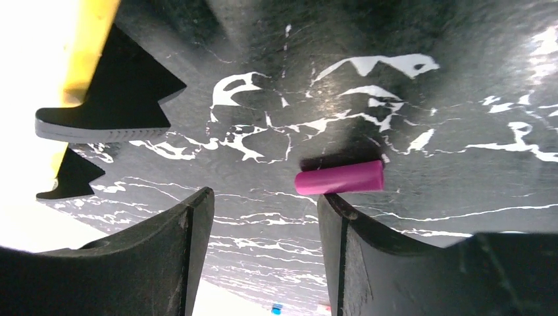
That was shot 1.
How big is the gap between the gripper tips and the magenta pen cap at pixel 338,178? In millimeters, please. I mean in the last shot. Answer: 44 millimetres
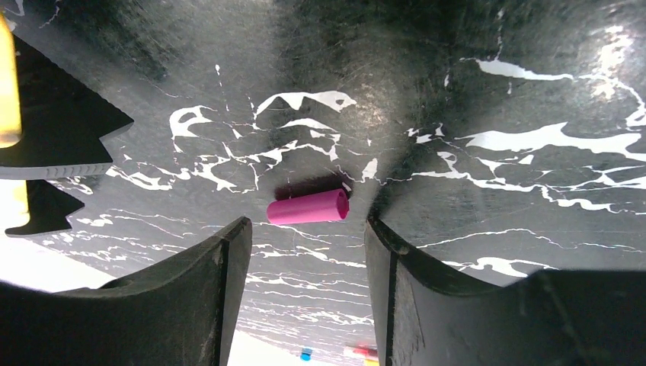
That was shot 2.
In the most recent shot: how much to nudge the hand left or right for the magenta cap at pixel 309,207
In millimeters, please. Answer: right: 2 millimetres
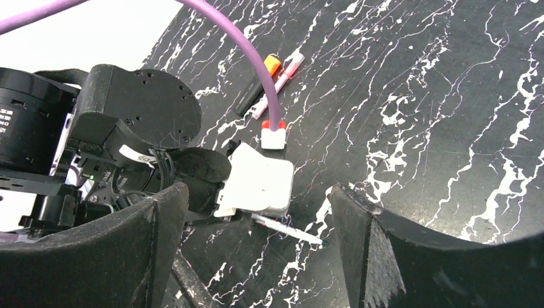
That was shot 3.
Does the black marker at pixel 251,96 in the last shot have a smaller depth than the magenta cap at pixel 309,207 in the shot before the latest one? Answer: no
